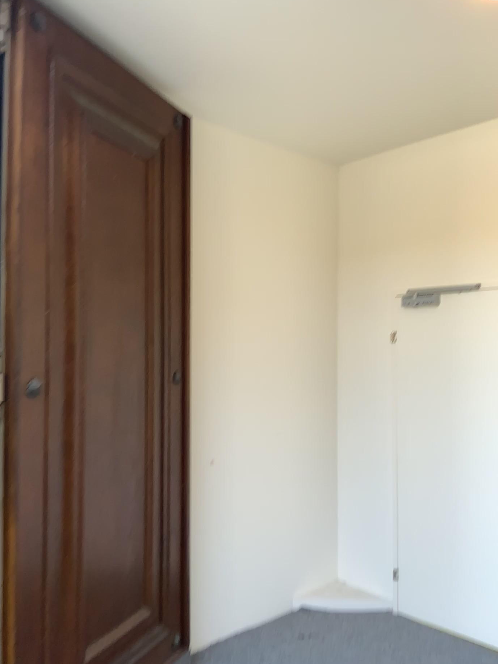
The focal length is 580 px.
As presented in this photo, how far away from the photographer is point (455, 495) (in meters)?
3.39

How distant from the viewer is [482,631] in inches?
127

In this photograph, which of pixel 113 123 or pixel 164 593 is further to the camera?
pixel 164 593

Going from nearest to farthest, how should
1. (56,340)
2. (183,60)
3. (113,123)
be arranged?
(56,340)
(113,123)
(183,60)

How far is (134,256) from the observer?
2537mm

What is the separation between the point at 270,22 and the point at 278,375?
206 centimetres

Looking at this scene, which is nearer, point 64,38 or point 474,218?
point 64,38

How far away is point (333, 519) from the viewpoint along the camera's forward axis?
4.05 m

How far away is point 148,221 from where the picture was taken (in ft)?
8.65

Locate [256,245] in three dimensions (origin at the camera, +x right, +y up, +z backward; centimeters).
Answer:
(5, 54, -357)

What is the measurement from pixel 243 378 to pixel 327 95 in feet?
5.38

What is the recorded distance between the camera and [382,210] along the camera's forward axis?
3.84 metres

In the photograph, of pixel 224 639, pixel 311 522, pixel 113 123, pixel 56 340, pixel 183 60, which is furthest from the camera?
pixel 311 522

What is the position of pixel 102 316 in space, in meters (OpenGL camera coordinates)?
(-0.59, 0.06, -2.31)

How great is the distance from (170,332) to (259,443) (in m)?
1.14

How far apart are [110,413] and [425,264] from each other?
2197 millimetres

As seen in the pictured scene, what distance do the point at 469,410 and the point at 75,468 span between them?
2254 millimetres

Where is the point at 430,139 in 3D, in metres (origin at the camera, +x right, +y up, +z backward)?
(1.11, 1.18, -3.54)

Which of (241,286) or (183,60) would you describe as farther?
(241,286)

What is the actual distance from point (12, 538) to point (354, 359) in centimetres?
261

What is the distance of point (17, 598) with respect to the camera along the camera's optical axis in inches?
74.7

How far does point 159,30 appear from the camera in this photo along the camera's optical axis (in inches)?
92.1

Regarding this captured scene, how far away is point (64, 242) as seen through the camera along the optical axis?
6.90 ft
